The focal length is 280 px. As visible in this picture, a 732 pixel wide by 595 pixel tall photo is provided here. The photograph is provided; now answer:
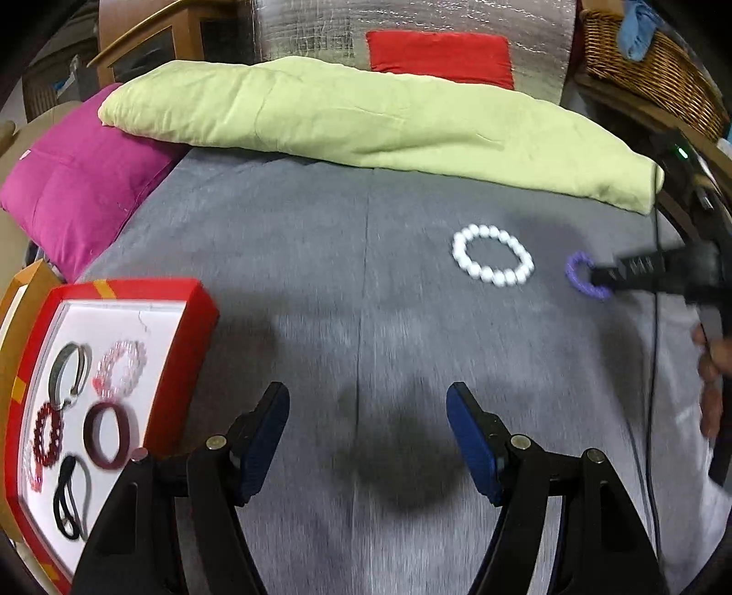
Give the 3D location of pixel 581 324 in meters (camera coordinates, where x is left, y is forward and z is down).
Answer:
(-0.155, 0.158, 0.007)

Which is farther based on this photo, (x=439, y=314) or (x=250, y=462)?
(x=439, y=314)

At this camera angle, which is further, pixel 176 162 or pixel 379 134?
pixel 176 162

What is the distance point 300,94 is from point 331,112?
42 mm

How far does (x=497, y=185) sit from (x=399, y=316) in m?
0.225

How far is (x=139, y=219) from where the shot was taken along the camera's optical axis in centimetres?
25.5

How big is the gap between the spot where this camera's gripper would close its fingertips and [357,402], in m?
0.014

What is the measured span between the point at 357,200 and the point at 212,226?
14.0cm

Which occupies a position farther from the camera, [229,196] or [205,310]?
[229,196]

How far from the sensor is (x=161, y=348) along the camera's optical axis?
0.146 metres

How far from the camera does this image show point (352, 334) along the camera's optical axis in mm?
163

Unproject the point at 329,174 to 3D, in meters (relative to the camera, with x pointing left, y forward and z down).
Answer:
(0.040, 0.281, -0.154)

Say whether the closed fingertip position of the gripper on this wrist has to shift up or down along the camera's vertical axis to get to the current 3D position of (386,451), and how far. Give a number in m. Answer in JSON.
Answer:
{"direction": "down", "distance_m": 0.031}

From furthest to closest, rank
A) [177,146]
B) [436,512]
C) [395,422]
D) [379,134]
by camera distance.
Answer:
[177,146] > [379,134] > [395,422] > [436,512]

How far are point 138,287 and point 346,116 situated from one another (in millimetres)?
252

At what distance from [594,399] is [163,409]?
9.53 inches

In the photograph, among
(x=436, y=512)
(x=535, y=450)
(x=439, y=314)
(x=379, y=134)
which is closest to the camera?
(x=535, y=450)

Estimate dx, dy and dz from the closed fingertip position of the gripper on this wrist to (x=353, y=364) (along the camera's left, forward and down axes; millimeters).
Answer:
(6, 22, -8)

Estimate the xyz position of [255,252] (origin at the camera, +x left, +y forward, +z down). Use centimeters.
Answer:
(8.7, 20.6, -4.8)

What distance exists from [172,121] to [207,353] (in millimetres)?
296

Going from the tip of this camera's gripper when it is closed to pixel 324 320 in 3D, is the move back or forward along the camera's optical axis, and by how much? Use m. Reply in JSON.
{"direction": "forward", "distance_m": 0.039}

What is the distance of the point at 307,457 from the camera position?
0.397ft

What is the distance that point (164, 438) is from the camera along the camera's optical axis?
10.3cm

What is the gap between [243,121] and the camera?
9.30 inches

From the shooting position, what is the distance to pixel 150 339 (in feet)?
0.493

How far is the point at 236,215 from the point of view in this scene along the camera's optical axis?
0.780 ft

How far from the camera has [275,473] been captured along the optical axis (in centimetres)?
11.5
